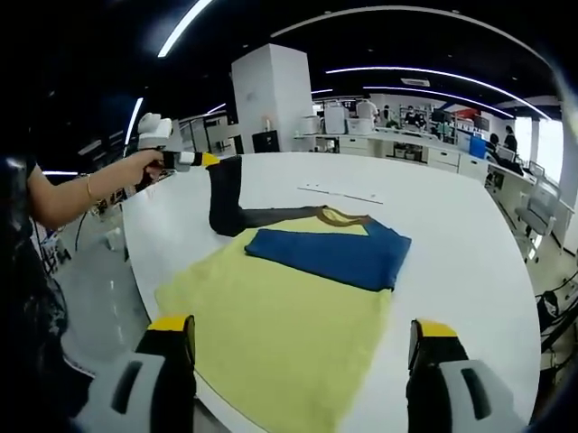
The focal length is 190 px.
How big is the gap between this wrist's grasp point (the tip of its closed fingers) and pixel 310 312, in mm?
131

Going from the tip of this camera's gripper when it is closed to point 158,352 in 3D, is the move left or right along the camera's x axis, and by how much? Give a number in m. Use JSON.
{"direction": "left", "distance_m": 0.074}

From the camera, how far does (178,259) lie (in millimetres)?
372

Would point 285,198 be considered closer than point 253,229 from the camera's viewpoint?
No

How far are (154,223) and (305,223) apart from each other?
0.572m

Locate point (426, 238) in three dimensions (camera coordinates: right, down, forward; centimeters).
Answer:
(27.7, 1.8, 34.4)

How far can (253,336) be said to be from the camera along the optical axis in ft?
0.719

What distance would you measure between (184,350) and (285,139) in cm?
277.4

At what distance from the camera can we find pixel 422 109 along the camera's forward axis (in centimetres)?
375.6

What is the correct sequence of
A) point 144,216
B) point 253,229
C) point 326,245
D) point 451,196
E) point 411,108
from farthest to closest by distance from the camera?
point 411,108 > point 144,216 > point 451,196 > point 253,229 > point 326,245

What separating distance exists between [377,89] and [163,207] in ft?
21.802

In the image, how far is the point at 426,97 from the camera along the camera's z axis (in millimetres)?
3737

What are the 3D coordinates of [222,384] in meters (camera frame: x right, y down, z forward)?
(-0.090, 0.184, 0.158)

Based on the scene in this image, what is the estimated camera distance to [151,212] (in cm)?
67.7

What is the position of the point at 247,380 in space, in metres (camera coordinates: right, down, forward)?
(-0.060, 0.175, 0.165)

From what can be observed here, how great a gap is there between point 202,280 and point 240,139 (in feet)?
10.336

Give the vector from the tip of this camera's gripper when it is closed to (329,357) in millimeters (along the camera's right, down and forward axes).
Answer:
(25, 94, 58)

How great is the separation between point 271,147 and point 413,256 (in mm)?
2570

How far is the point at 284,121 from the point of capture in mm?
2364

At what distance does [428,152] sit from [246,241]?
2183 mm

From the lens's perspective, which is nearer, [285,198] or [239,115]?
[285,198]

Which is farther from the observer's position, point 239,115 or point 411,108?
point 411,108

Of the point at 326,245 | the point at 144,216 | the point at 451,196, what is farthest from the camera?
the point at 144,216

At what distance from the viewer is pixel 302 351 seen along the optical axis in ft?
0.645

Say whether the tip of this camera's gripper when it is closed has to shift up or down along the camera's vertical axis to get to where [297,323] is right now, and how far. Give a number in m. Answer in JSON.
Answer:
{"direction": "down", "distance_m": 0.068}

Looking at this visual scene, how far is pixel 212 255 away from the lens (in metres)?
0.373

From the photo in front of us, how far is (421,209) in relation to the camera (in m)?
0.450
